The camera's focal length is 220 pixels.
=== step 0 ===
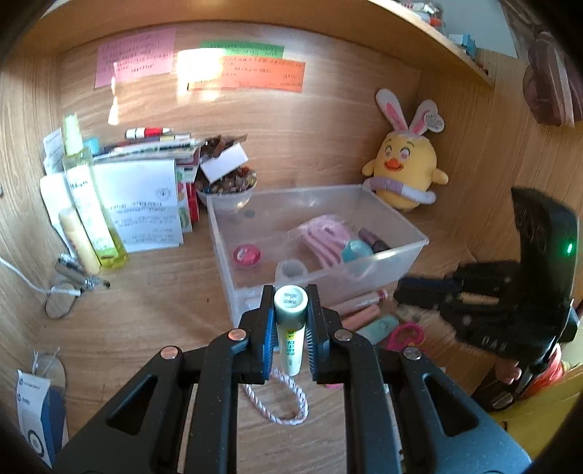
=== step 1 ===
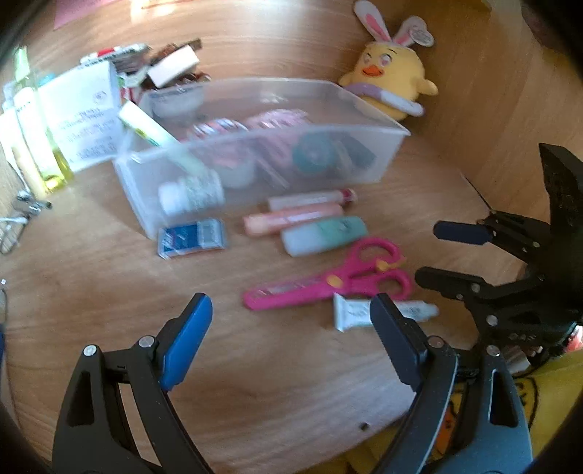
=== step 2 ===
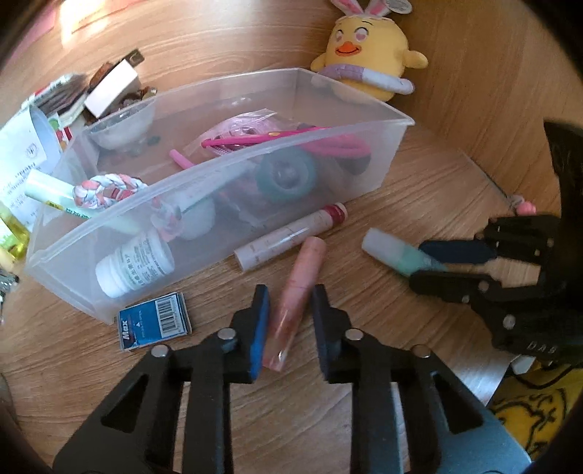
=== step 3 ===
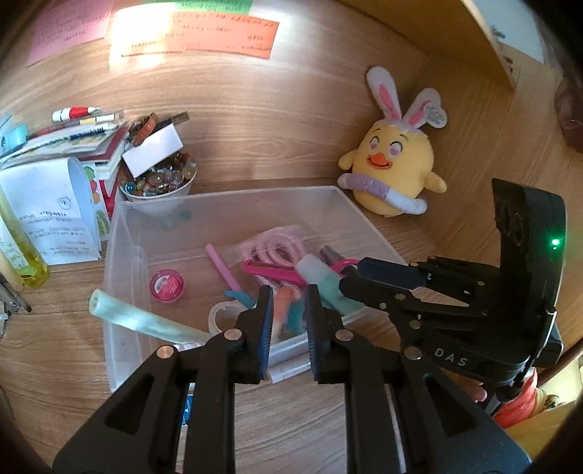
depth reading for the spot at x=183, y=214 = 204 millimeters
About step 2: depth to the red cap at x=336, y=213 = 153 millimeters
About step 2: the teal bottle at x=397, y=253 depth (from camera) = 131 millimeters
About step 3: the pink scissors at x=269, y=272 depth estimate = 206 millimeters
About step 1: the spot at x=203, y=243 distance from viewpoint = 155 millimeters
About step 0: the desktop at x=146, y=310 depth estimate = 210 millimeters
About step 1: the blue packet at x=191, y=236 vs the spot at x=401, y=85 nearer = The blue packet at x=191, y=236
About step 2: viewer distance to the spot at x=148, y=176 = 187 millimeters
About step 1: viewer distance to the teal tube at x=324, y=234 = 169 millimeters
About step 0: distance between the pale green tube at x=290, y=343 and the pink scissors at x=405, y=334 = 173 millimeters
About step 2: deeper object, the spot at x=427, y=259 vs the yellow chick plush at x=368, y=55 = The yellow chick plush at x=368, y=55
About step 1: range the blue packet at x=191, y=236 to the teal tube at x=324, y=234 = 100 millimeters
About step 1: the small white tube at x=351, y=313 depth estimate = 135 millimeters
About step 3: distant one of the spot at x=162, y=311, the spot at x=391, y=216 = The spot at x=391, y=216
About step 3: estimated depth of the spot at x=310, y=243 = 300 millimeters
